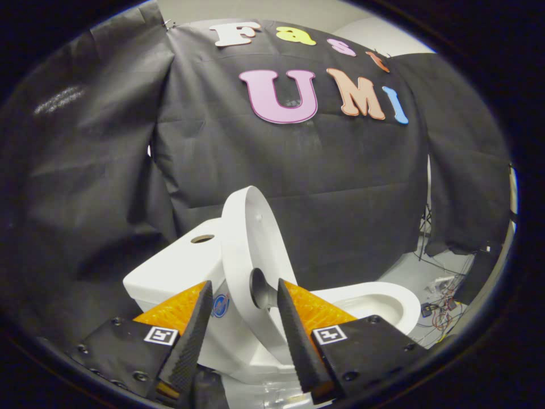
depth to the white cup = no white cup in this image
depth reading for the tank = 20 centimetres
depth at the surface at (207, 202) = 63 centimetres
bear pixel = no bear in this image
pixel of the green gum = not in the image
